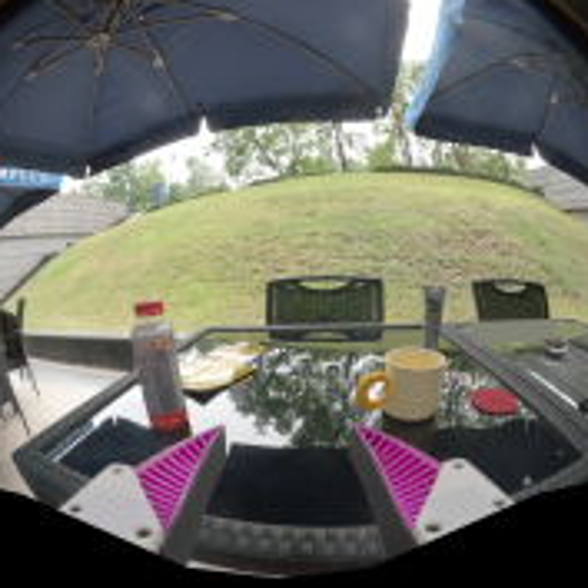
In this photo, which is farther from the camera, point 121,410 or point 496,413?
point 121,410

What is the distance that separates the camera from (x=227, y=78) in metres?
1.452

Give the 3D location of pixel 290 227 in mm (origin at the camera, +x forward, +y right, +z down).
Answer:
(4312, -44, -1005)

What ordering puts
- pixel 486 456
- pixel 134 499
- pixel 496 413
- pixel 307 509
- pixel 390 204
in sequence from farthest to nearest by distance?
pixel 390 204, pixel 496 413, pixel 486 456, pixel 307 509, pixel 134 499

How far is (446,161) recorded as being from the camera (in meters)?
4.423

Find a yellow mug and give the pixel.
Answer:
(413, 380)

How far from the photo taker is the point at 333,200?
4.696 m

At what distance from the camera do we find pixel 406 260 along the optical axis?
3.530m

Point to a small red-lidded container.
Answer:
(496, 406)

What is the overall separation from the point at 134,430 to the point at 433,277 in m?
3.545

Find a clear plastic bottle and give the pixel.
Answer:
(161,370)

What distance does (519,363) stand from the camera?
484 mm

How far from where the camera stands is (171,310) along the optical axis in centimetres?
338.5

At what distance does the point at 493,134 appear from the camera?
60.88 inches

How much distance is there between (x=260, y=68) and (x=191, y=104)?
0.602 m

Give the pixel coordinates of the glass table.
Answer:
(290, 403)

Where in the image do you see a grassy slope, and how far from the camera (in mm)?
[340,237], 4012 mm

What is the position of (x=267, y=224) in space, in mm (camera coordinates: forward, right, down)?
(4465, -407, -1099)

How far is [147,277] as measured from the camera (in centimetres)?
399.1

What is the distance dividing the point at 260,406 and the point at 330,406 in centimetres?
10.7

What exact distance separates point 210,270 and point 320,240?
1.562 m

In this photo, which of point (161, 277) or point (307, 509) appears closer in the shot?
point (307, 509)
